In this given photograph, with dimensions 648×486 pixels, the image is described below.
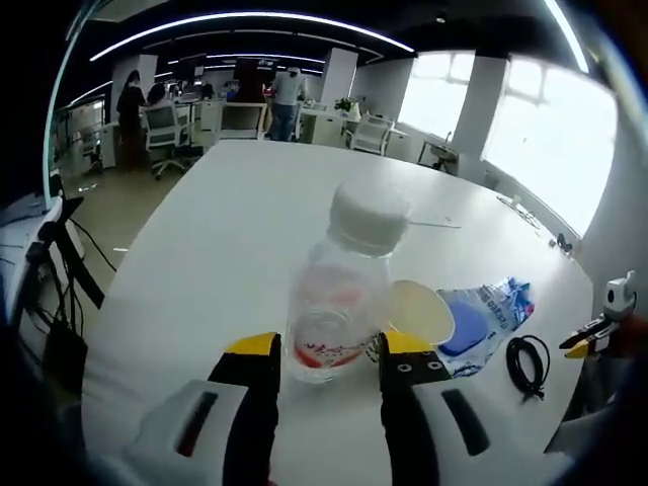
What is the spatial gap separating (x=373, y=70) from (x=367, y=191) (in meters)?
6.71

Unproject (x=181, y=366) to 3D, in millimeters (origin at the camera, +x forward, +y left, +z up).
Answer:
(141, 143, -119)

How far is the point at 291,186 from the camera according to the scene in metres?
0.48

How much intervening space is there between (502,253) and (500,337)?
1.160 ft

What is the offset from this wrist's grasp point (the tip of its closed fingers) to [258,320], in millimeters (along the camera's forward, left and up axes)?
(84, 74, -34)

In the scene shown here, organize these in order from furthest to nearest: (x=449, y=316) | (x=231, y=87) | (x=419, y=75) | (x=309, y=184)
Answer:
(x=231, y=87) → (x=419, y=75) → (x=309, y=184) → (x=449, y=316)

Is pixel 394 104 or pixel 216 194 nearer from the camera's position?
pixel 216 194

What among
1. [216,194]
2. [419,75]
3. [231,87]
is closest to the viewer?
[216,194]

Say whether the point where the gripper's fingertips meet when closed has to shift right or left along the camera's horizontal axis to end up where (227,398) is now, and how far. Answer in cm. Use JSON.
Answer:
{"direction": "left", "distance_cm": 3.1}

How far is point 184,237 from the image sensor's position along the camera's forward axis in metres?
0.28

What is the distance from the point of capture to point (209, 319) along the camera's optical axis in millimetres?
192

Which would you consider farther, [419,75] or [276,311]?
[419,75]

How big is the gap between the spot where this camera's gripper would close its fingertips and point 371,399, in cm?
11.4

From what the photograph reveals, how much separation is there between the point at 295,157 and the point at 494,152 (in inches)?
112.40

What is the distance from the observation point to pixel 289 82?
201.1 cm

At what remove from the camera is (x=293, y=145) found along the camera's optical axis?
81.2 cm

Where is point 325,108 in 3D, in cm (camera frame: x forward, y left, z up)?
(377.9, 10.6, 271.3)

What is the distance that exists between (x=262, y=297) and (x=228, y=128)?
1.99 m

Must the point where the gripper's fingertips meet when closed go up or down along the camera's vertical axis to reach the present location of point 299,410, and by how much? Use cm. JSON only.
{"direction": "down", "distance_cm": 9.7}

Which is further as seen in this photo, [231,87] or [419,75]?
[231,87]

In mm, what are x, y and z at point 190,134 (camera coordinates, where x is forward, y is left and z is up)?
(2336, 2041, 1564)

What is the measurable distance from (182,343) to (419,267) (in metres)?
0.35

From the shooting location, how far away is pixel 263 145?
0.75 m

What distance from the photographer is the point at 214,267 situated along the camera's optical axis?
249mm

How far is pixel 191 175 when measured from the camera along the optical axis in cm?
44.6

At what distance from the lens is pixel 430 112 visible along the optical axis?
3.10m

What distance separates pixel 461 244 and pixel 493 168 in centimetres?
264.0
